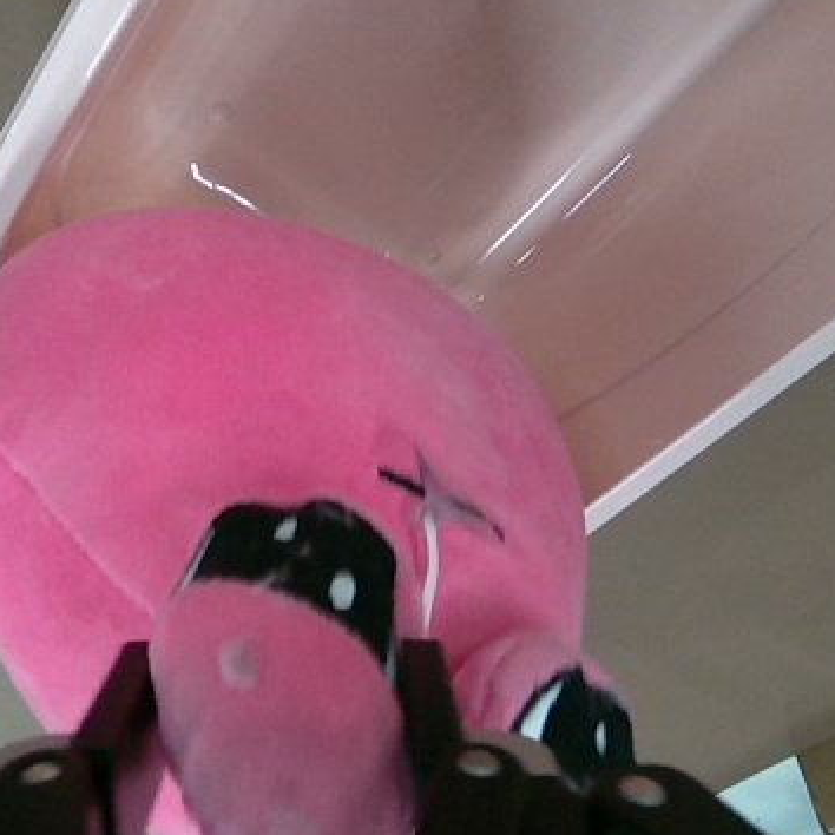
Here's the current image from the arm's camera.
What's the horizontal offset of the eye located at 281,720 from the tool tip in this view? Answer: Right by 0.002 m
